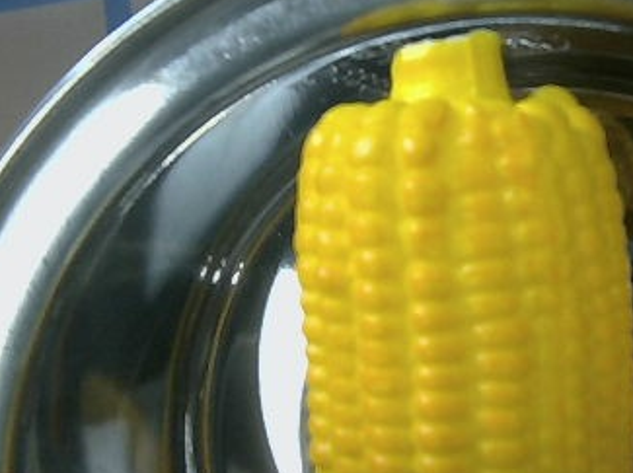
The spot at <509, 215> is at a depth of 0.131 metres.
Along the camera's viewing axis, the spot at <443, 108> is 0.134 metres out.
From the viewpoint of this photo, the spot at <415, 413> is 0.134 metres away.
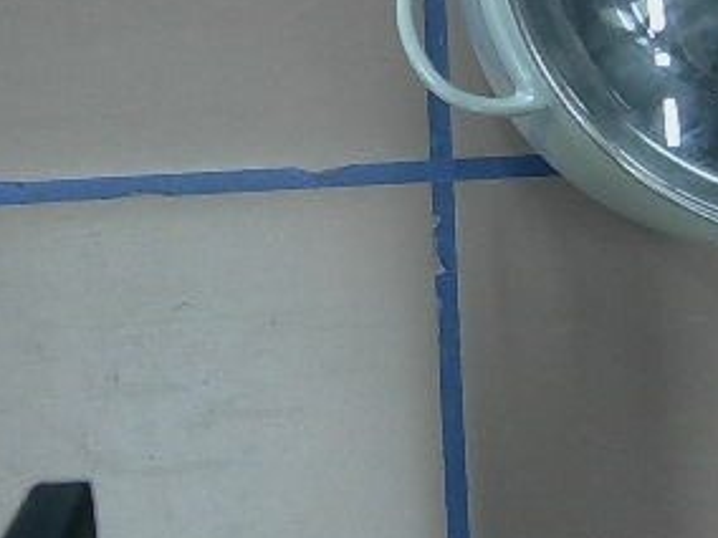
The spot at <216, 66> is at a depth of 0.514 metres.
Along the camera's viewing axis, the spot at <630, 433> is 0.526 metres out.
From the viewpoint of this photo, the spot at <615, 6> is 0.474 metres away.
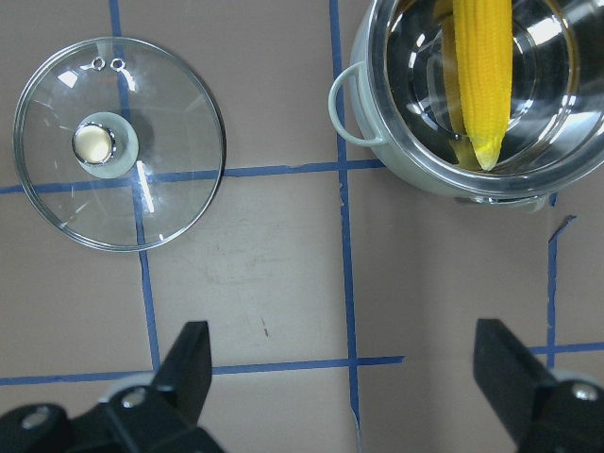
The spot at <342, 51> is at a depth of 0.481 metres.
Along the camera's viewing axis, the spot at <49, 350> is 0.530 metres out.
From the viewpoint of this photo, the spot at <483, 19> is 0.395 metres away.
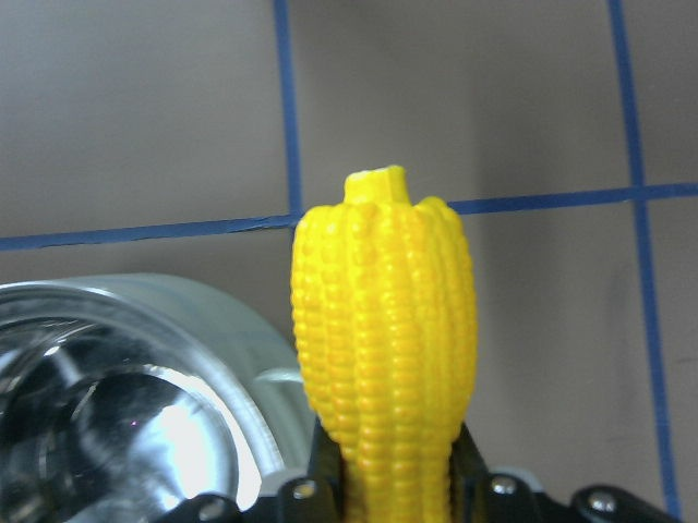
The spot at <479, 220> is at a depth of 0.356 metres.
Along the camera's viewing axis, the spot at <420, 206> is 0.138 metres out.
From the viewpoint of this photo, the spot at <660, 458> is 0.345 metres away.
